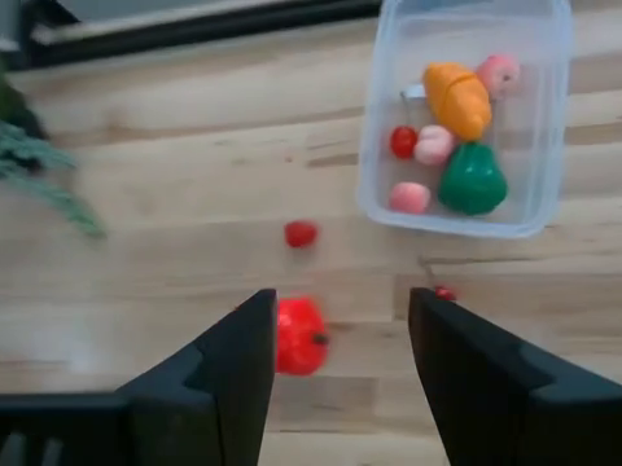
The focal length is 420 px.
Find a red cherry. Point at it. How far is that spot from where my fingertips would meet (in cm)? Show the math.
Where the fingertips would meet: at (350, 304), depth ≈ 10.9 cm
Red cherry: at (406, 136), depth ≈ 33.8 cm
Ahead = object depth - fingertip depth = 33.8 - 10.9 = 22.9 cm
Right of the fingertips ≈ 6.7 cm
Down from the fingertips ≈ -9.6 cm
Straight-line distance = √(ahead² + right² + down²) = √(22.9² + 6.7² + (-9.6)²) = 25.7 cm
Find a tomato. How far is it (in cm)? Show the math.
Position in the image: (302, 329)
Edges: (301, 375), (303, 298)
Size in pixels = √((303 - 301)² + (375 - 298)²) = 77 px
Actual size ≈ 5.6 cm
Distance = focal length · actual size / size in pixels = 420 · 5.6 / 77 = 30.5 cm
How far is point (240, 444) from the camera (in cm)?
7.1
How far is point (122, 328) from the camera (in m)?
0.386
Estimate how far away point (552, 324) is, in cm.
31.6
